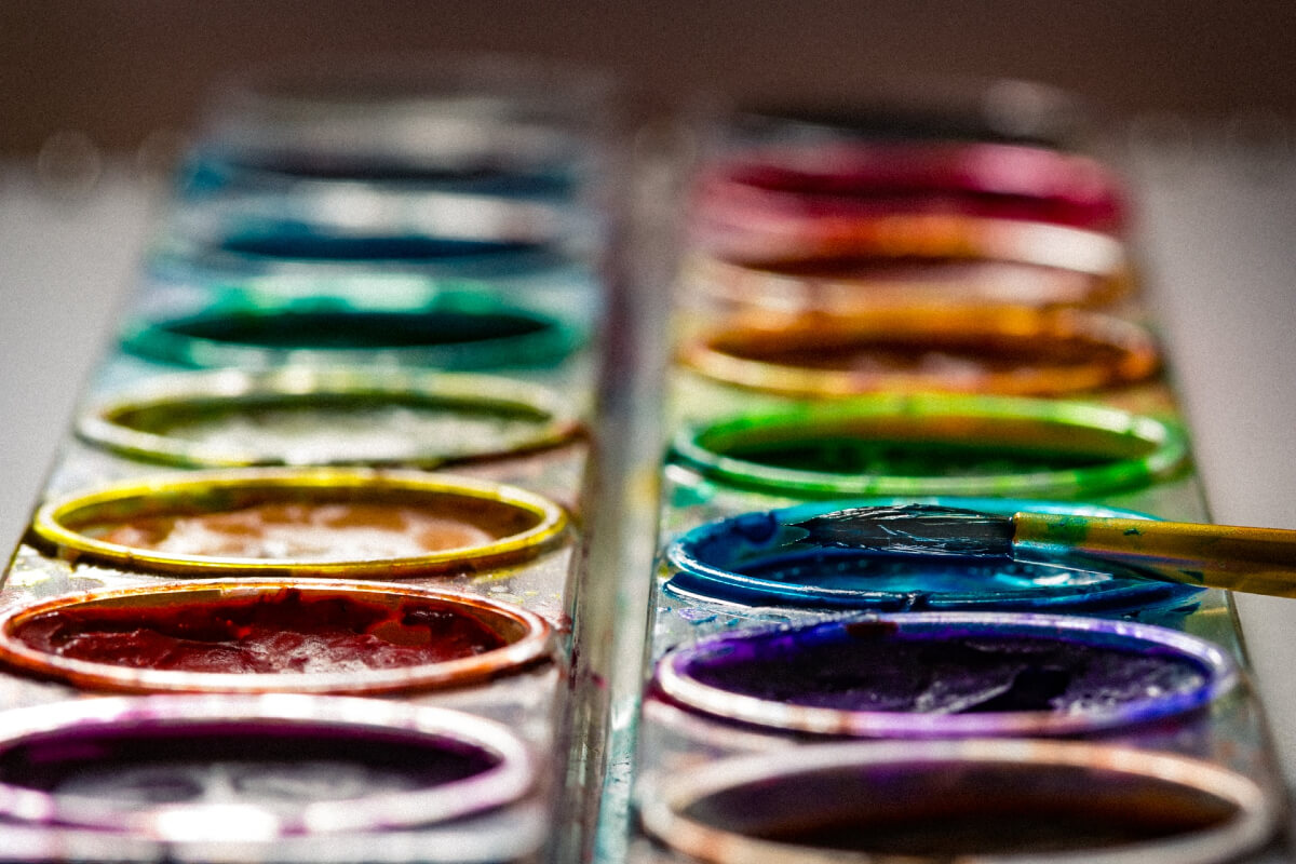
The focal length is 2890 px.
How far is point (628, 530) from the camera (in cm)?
18.4
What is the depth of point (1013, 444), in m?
0.186
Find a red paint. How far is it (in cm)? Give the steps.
Pixel: (264, 635)
Endpoints: (14, 635), (504, 638)
Size in pixels = sqrt((504 - 14)^2 + (638 - 635)^2) = 490 px
True size ≈ 2.6 cm
Depth = focal length * true size / size in pixels = 2890 * 2.6 / 490 = 15.3 cm
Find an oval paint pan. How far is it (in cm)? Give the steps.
Pixel: (947, 675)
Endpoints: (656, 679), (1236, 671)
Size in pixels = sqrt((1236 - 656)^2 + (679 - 671)^2) = 580 px
True size ≈ 3.0 cm
Depth = focal length * true size / size in pixels = 2890 * 3.0 / 580 = 14.9 cm
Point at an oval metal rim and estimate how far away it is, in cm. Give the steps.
Pixel: (957, 721)
Endpoints: (666, 690), (1237, 670)
Size in pixels = sqrt((1237 - 666)^2 + (690 - 670)^2) = 571 px
True size ≈ 2.8 cm
Depth = focal length * true size / size in pixels = 2890 * 2.8 / 571 = 14.2 cm
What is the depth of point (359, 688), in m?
0.142
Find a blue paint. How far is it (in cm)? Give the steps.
Pixel: (899, 579)
Endpoints: (669, 559), (1198, 591)
Size in pixels = sqrt((1198 - 669)^2 + (591 - 559)^2) = 530 px
True size ≈ 3.0 cm
Depth = focal length * true size / size in pixels = 2890 * 3.0 / 530 = 16.4 cm
